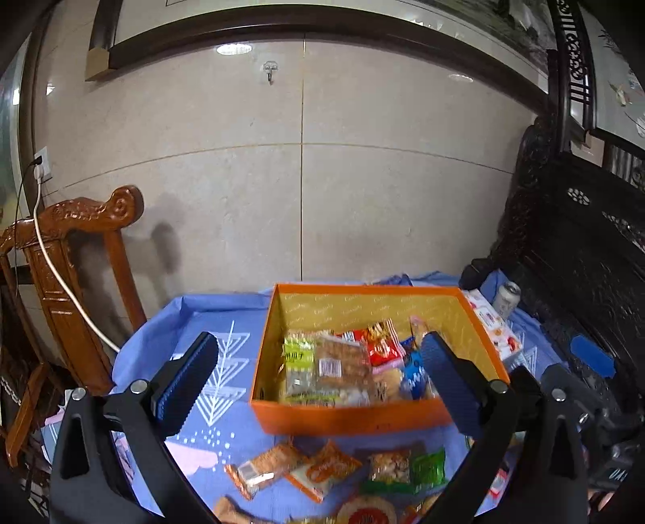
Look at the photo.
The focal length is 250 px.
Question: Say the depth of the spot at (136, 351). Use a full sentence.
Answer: Looking through the camera, the spot at (136, 351) is about 0.331 m away.

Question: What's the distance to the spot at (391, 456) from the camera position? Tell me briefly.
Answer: The spot at (391, 456) sits 0.248 m from the camera.

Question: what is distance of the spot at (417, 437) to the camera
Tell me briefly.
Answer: The spot at (417, 437) is at a depth of 0.284 m.

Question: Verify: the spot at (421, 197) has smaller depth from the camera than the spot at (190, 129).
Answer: no

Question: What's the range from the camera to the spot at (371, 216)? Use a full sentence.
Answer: The distance between the lens and the spot at (371, 216) is 0.484 m.

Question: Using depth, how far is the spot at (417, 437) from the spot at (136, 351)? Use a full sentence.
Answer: The actual distance between the spot at (417, 437) and the spot at (136, 351) is close to 0.483 m.

